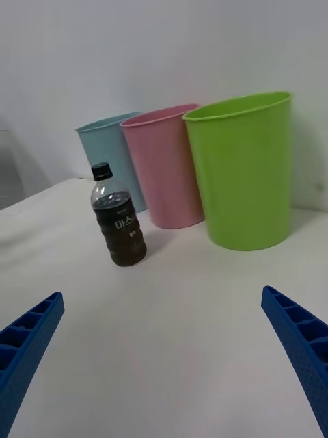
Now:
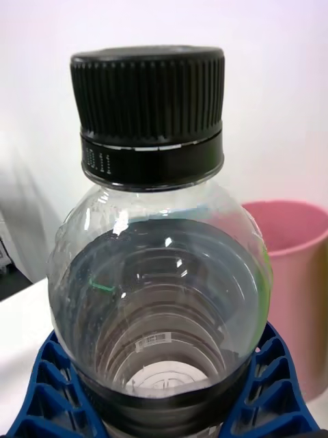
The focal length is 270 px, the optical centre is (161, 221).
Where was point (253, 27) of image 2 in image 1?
out of view
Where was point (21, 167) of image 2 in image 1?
out of view
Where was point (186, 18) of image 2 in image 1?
out of view
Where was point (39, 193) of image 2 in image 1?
[10, 134]
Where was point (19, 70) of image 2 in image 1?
out of view
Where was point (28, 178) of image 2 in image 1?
out of view
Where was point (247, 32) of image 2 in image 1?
out of view
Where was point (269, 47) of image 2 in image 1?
out of view
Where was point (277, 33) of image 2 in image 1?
out of view
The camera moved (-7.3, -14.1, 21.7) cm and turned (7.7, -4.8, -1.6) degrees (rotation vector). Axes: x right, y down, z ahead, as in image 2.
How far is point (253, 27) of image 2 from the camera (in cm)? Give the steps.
Same point in image 1: out of view, so can't triangulate
Estimated depth ~ 33.6 cm
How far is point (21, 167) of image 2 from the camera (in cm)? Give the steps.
Same point in image 1: out of view, so can't triangulate
Estimated depth ~ 130.5 cm
